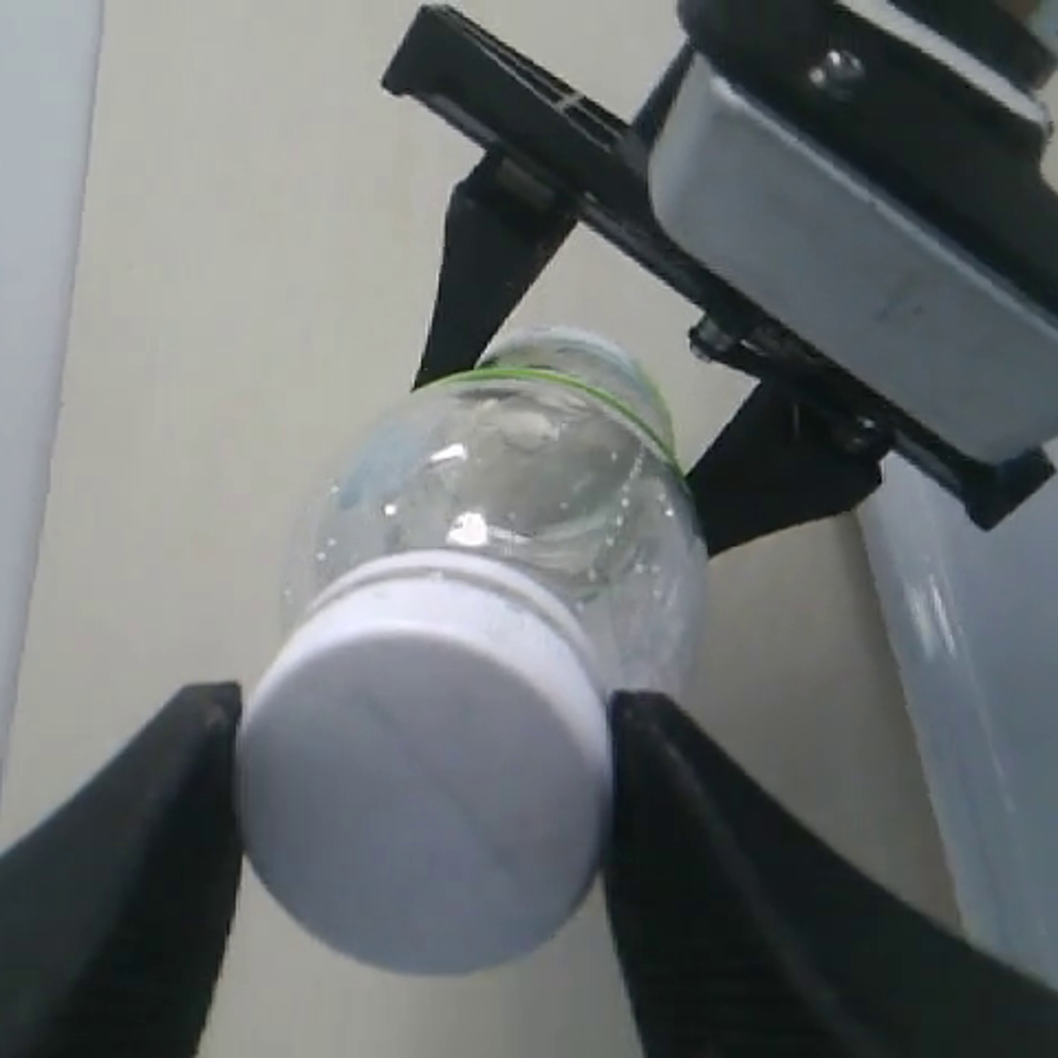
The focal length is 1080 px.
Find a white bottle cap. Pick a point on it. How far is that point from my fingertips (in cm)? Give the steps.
Where the fingertips would meet: pixel (437, 770), depth ≈ 12.0 cm
White bottle cap: pixel (424, 770), depth ≈ 10.1 cm
Forward = object depth - fingertip depth = 10.1 - 12.0 = -1.9 cm
Right of the fingertips ≈ -0.1 cm
Down from the fingertips ≈ -0.5 cm
Distance = sqrt(forward^2 + right^2 + down^2) = sqrt((-1.9)^2 + (-0.1)^2 + (-0.5)^2) = 2.0 cm
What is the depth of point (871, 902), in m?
0.080
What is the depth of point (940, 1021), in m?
0.065
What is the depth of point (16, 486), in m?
0.443
